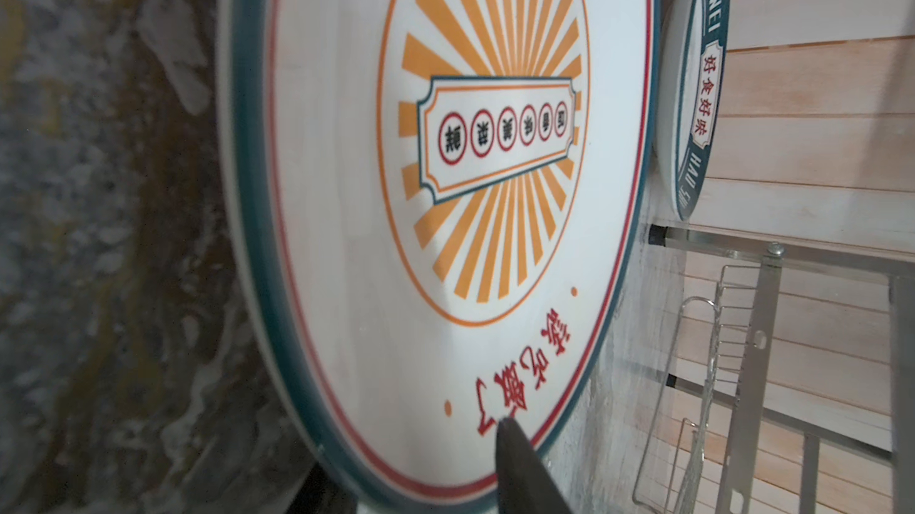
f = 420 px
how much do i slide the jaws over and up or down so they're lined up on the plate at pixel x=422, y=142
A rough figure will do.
To point right at the plate at pixel x=422, y=142, I need to shift 0 cm left and 5 cm up.
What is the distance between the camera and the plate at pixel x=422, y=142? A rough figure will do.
The camera is separated from the plate at pixel x=422, y=142 by 10 cm.
